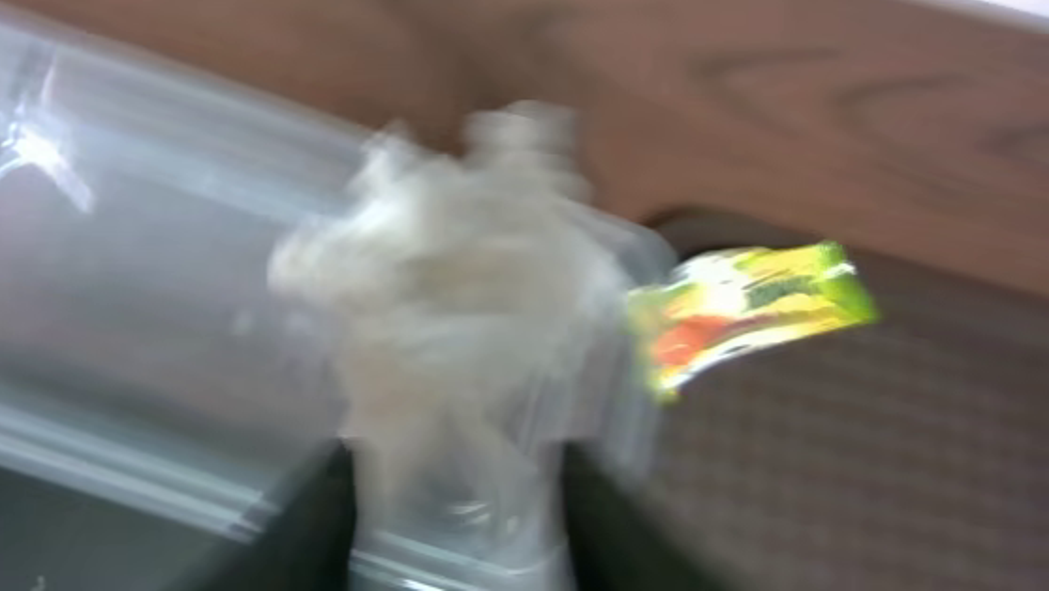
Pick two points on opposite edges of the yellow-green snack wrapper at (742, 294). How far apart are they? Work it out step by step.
Physical size ≈ 5.1 cm
Opposite edges: (726, 251), (762, 346)
Size in pixels = √((762 − 726)² + (346 − 251)²) = 102 px
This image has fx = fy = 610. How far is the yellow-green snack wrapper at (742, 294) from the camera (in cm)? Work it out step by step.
Depth = focal length × physical size ÷ size in pixels = 610 × 5.1 ÷ 102 = 30.5 cm
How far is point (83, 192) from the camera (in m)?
0.298
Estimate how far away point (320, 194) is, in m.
0.304
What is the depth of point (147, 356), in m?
0.282
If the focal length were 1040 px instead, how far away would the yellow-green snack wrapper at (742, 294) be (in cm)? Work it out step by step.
Depth = focal length × physical size ÷ size in pixels = 1040 × 5.1 ÷ 102 = 52.0 cm
